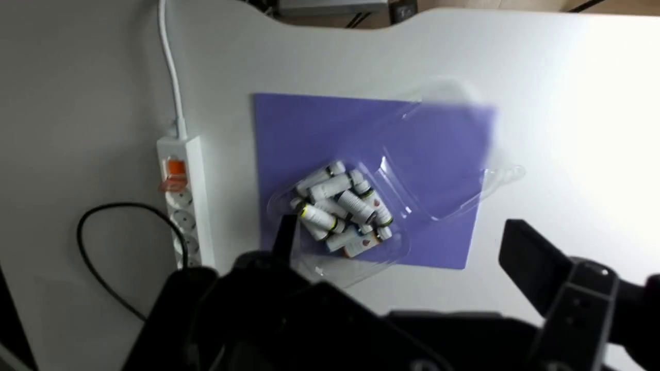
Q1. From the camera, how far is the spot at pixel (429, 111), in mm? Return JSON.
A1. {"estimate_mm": 508}

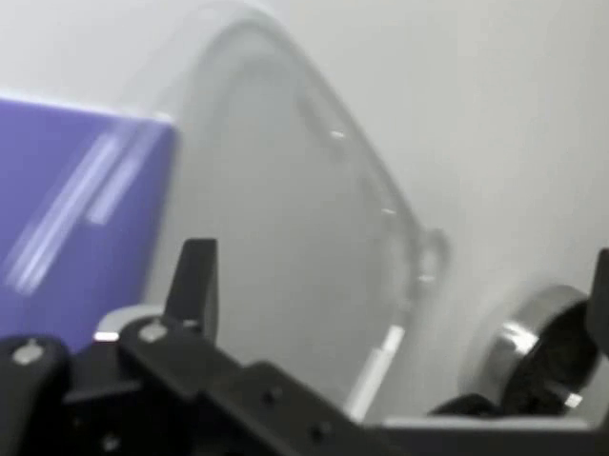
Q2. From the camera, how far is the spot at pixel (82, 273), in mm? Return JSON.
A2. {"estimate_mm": 215}

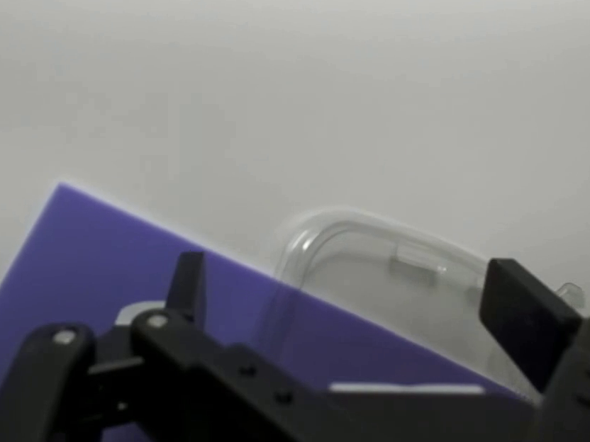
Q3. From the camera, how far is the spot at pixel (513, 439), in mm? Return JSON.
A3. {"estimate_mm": 89}

